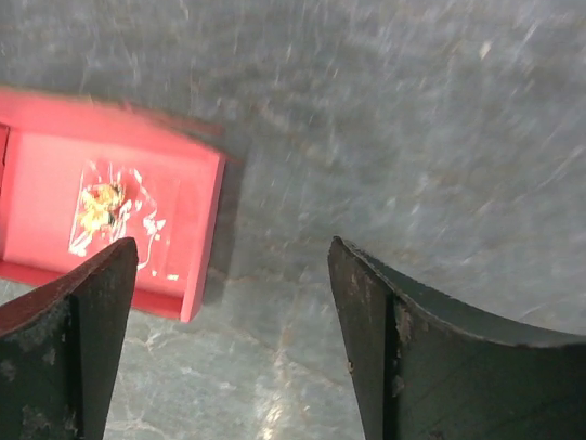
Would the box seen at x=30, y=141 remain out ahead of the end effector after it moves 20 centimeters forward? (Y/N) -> N
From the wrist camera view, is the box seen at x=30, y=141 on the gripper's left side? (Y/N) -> Y
